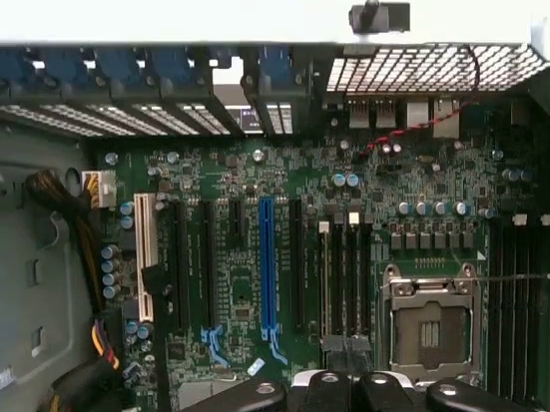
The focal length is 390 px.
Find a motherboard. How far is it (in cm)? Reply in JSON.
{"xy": [295, 244], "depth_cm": 27.7}
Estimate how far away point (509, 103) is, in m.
0.261
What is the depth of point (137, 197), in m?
0.261
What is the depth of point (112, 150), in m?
0.271
